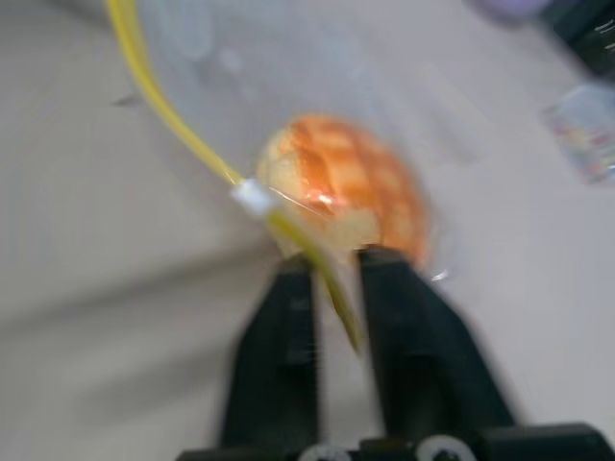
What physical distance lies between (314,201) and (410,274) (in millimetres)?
56

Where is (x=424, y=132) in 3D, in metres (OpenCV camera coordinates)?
(0.086, -0.069, 0.273)

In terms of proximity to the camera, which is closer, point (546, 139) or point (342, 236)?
point (342, 236)

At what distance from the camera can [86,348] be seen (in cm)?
13.1

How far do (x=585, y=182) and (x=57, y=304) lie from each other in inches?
16.67

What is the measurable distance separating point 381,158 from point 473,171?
0.15 metres

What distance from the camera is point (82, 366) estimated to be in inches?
5.04

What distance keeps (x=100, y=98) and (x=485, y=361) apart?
191 mm

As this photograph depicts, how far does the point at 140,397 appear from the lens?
13.1cm

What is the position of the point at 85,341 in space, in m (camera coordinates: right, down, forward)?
(-0.077, 0.040, 0.132)

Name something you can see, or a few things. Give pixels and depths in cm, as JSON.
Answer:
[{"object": "bun", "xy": [340, 181], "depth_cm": 13.7}]

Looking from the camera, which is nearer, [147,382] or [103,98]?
[147,382]

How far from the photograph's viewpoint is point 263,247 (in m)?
0.18

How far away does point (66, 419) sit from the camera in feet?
0.39

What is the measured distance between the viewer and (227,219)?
0.578 ft

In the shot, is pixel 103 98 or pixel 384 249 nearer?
pixel 384 249

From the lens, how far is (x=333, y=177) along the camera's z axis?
0.14m

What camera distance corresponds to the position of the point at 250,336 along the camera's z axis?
0.07 meters
